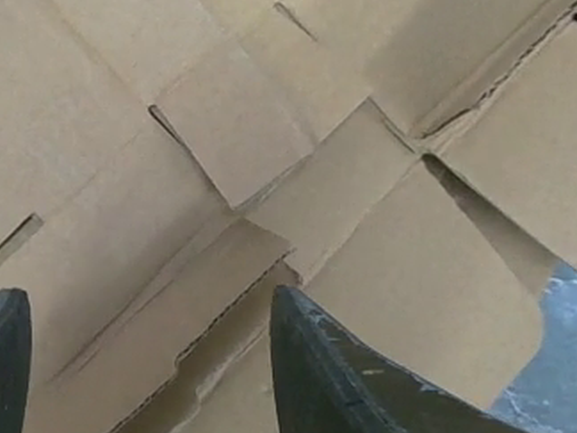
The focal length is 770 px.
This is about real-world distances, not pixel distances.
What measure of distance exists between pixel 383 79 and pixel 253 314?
77 mm

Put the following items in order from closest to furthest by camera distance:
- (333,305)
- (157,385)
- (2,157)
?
(157,385), (2,157), (333,305)

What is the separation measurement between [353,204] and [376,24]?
0.051 m

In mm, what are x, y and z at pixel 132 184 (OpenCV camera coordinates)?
(-41, -8, 198)

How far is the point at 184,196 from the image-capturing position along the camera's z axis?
0.201m

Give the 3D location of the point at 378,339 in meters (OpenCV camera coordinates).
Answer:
(0.023, 0.033, 0.214)

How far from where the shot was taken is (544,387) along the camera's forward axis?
269 millimetres

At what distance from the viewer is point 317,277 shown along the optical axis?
21.4 centimetres

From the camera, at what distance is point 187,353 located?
0.184m

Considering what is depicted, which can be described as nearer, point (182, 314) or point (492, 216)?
point (182, 314)

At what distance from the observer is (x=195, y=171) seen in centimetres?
20.2

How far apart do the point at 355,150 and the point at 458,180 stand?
3.2 cm

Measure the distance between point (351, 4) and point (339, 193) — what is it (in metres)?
0.053

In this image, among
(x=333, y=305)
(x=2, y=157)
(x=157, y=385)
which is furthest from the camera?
(x=333, y=305)

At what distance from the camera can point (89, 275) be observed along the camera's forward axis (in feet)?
0.642

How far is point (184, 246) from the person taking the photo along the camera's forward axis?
0.650 ft

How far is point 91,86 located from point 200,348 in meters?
0.073

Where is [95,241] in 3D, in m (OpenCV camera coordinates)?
(-0.051, 0.007, 0.196)

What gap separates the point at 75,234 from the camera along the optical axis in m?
0.195

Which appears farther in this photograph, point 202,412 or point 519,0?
point 519,0

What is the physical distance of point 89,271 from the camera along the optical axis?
19.6cm

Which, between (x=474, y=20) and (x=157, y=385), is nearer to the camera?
(x=157, y=385)

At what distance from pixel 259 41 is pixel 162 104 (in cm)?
3.4
